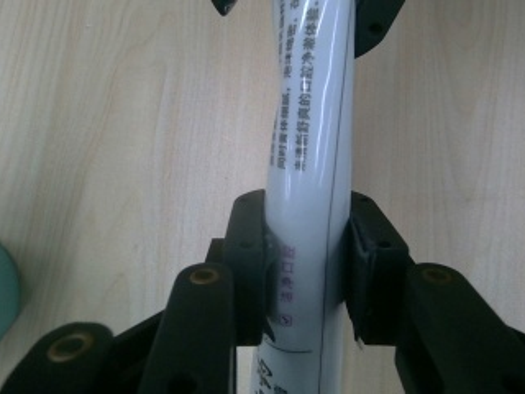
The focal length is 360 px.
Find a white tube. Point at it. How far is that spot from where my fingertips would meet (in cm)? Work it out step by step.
Where the fingertips would meet: at (297, 220), depth: about 11.4 cm
White tube: at (297, 366), depth: about 8.3 cm
Ahead = object depth - fingertip depth = 8.3 - 11.4 = -3.1 cm
Right of the fingertips: about -0.3 cm
Down from the fingertips: about 3.2 cm
Total distance = sqrt(ahead^2 + right^2 + down^2) = sqrt((-3.1)^2 + (-0.3)^2 + 3.2^2) = 4.5 cm
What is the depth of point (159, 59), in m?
0.20
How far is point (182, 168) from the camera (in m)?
0.18
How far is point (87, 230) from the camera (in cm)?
18.2
